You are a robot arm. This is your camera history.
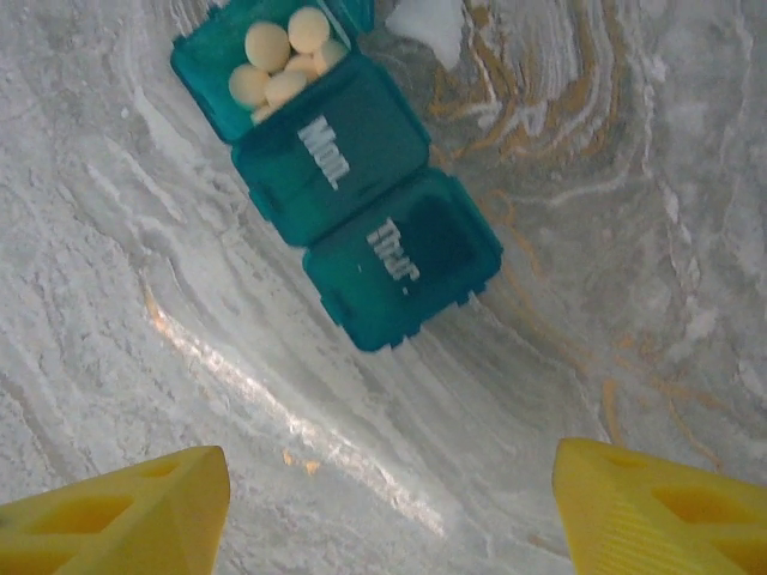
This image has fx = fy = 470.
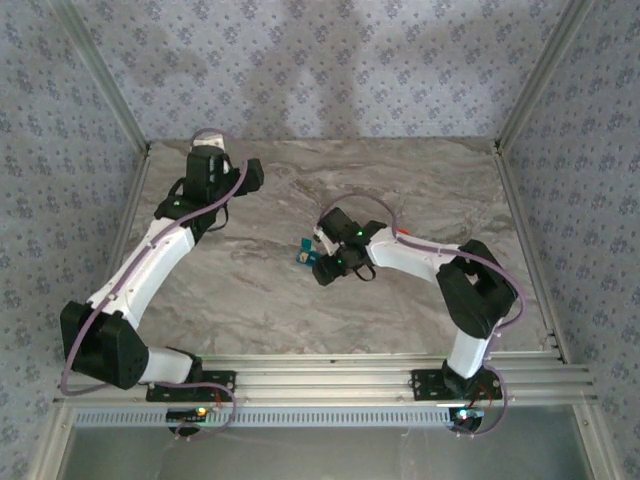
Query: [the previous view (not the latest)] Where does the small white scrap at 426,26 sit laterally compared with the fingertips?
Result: right 1.0 cm
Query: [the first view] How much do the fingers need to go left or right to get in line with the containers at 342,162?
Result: left 1.0 cm
